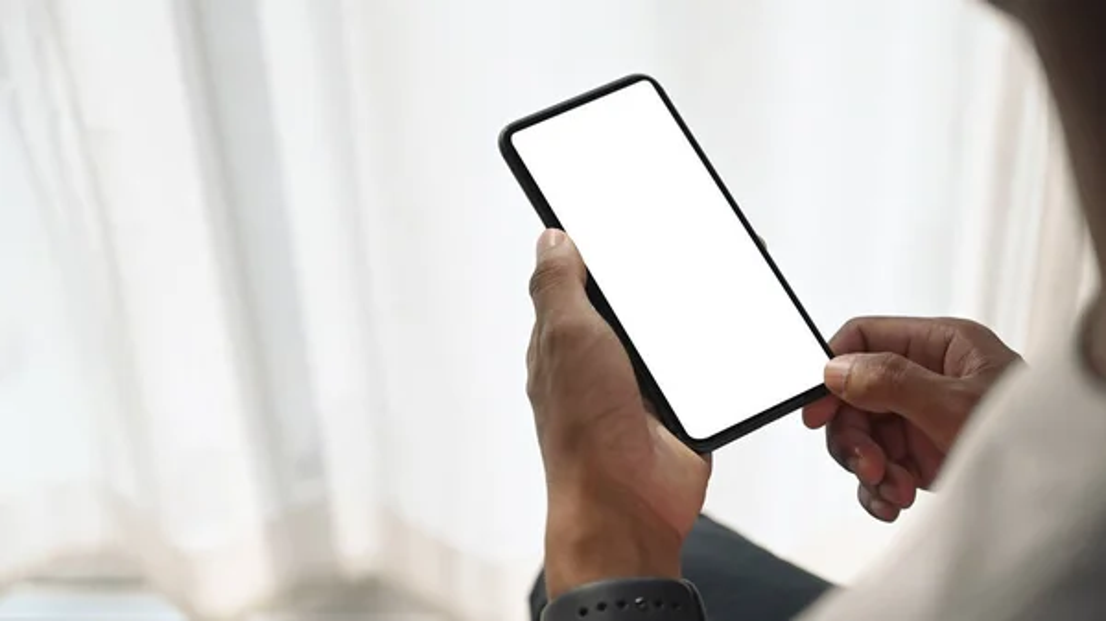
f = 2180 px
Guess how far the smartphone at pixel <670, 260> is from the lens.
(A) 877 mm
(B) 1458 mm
A

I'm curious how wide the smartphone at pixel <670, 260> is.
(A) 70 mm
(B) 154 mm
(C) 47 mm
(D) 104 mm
A

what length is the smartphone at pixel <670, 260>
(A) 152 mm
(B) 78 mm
A

